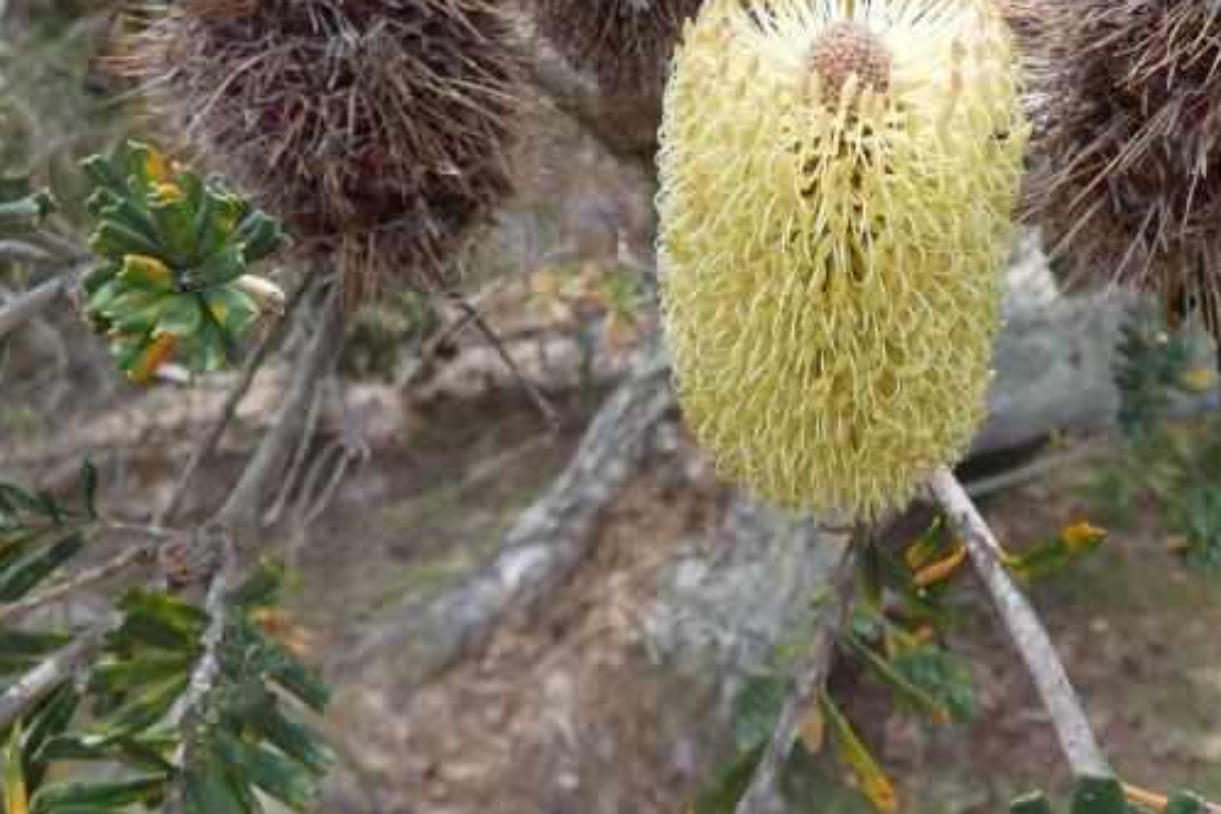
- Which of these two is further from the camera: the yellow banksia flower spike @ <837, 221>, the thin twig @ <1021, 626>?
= thin twig
